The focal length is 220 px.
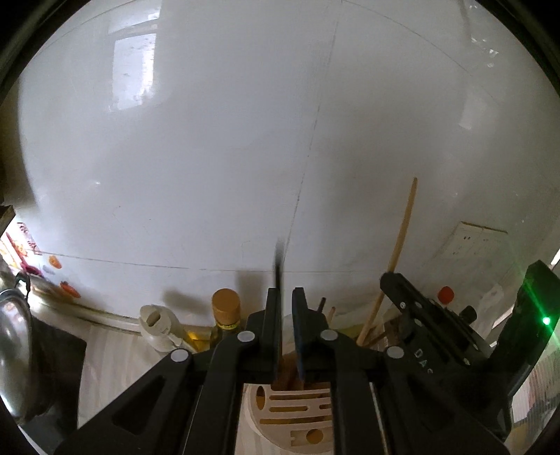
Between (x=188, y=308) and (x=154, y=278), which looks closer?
(x=154, y=278)

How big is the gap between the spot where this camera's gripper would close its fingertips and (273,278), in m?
0.13

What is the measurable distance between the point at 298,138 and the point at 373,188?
0.292 ft

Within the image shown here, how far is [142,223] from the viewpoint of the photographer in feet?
0.61

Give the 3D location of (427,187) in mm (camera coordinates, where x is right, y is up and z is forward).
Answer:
(158, 54, 188)

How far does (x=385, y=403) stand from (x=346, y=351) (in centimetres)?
2.5

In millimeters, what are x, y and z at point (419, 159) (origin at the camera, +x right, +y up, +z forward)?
(134, 75, 165)

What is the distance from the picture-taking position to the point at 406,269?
0.29 meters

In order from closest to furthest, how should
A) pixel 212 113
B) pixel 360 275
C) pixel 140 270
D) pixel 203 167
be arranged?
pixel 212 113
pixel 203 167
pixel 140 270
pixel 360 275

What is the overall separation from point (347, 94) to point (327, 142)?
0.141 ft

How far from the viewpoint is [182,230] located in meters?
0.20

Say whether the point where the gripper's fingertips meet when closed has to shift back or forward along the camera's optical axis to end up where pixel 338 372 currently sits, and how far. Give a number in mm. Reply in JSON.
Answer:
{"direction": "back", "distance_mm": 75}

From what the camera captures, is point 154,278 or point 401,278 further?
point 154,278

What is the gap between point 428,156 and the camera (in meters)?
0.16

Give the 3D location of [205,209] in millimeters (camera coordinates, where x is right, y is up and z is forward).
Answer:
(-70, 25, 186)

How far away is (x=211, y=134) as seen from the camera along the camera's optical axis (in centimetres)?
14.0

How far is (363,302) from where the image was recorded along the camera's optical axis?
1.074ft

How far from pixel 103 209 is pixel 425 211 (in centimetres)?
36.3

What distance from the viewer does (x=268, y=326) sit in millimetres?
83

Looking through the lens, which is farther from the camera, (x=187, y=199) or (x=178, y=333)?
(x=178, y=333)

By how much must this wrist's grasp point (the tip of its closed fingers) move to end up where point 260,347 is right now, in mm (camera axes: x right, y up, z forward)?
(-7, -6, -59)

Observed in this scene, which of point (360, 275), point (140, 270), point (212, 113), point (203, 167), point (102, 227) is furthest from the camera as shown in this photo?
point (360, 275)

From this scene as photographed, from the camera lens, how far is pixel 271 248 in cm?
22.9

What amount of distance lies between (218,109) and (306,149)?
0.07 meters

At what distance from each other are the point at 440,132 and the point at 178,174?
0.24 m

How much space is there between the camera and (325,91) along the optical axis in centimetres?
12.4

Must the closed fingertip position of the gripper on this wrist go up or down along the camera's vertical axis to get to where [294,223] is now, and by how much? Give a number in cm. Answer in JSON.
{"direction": "up", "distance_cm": 4.8}
